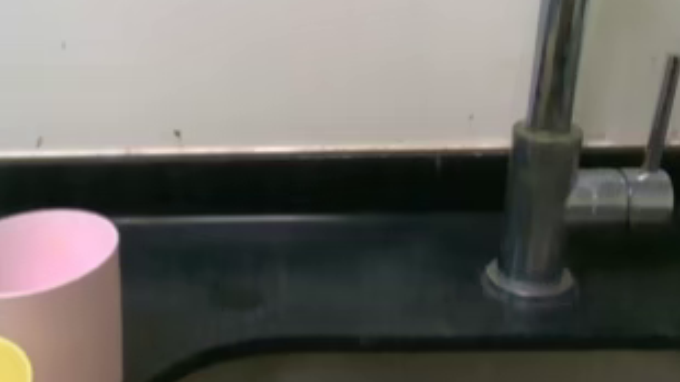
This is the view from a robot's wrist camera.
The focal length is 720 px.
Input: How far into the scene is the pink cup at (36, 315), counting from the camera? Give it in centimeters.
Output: Approx. 27.8 cm
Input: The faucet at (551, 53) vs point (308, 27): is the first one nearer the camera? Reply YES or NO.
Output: YES
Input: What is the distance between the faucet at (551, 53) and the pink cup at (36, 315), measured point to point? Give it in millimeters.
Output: Approx. 273 mm
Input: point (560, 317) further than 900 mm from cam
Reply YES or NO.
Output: NO
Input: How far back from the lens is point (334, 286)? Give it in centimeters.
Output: Approx. 42.0 cm
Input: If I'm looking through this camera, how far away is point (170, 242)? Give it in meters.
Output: Approx. 0.467 m
